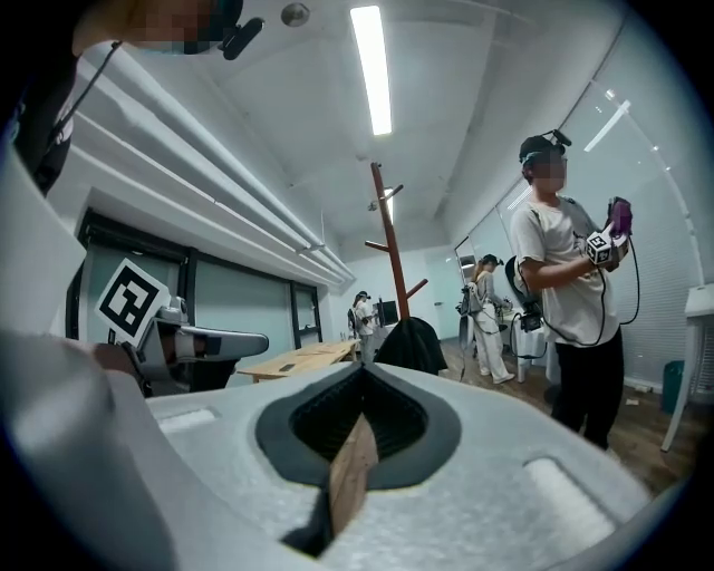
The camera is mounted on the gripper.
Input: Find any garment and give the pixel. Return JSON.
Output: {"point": [409, 346]}
